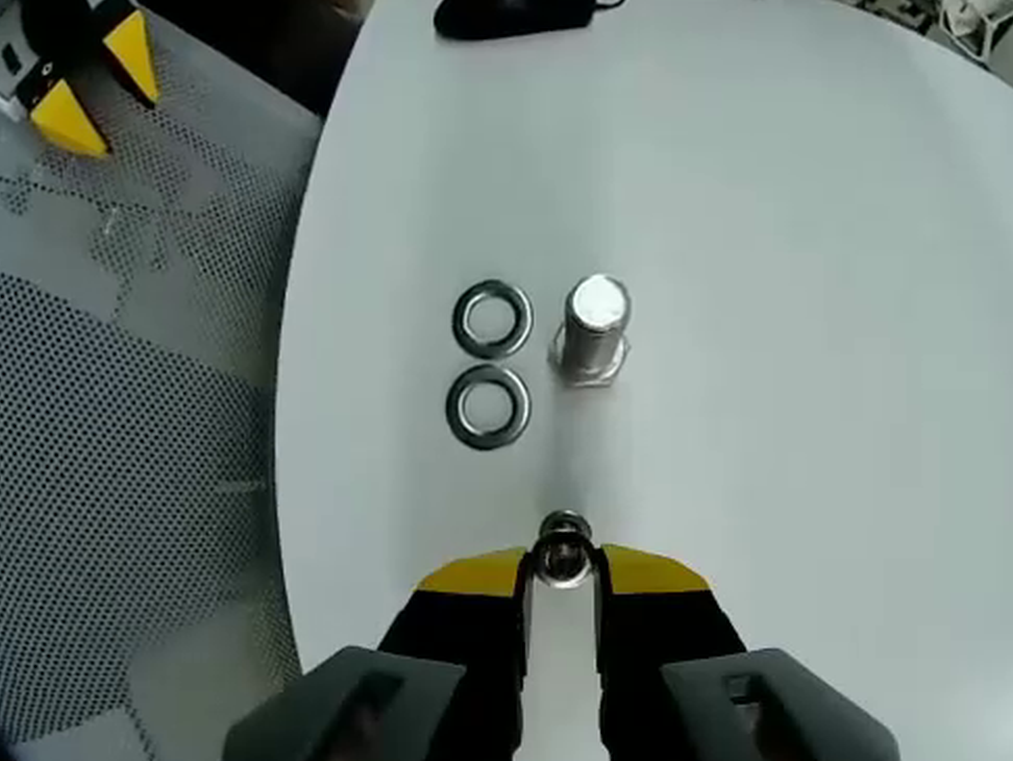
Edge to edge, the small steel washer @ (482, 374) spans 3.5 cm.
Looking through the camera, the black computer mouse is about 22.1 cm away.
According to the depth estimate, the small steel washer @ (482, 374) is 18.6 cm from the camera.
